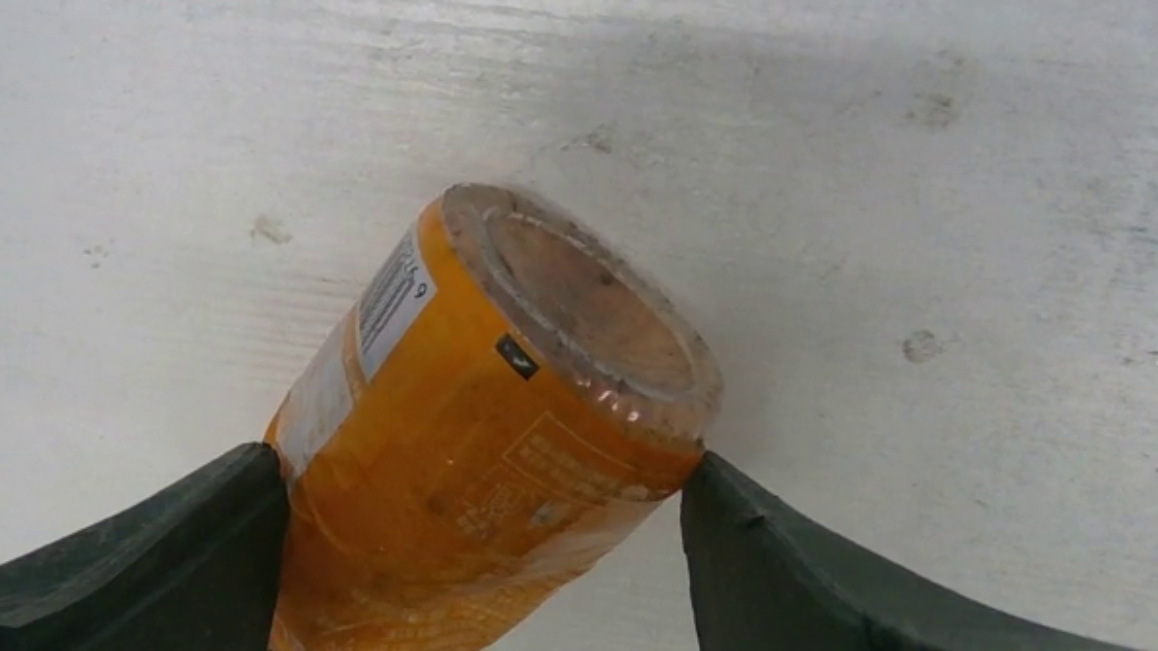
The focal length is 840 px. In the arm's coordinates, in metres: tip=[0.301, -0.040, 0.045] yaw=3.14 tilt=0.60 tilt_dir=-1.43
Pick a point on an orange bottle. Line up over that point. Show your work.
Orange bottle: at (498, 409)
Going straight down, the gripper lands at: (479, 465)
Error right in the picture ≈ 0.007 m
Error up in the picture ≈ 0.021 m
Picture right, in the arm's axes = (cos(yaw), sin(yaw)) = (cos(3.14), sin(3.14)) = (-1.000, 0.002)
Picture up, in the arm's axes = (-sin(yaw), cos(yaw)) = (-0.002, -1.000)
Move = error right × picture right + error up × picture up = 0.007 × (-1.000, 0.002) + 0.021 × (-0.002, -1.000) = (-0.007, -0.021) m
New position = tip + move = (0.301, -0.040) + (-0.007, -0.021) = (0.294, -0.061) m
Distance to move = √((-0.007)² + (-0.021)²) = 0.022 m
Already lined up (within 0.02 m)? 0.022 ≥ 0.02, so no
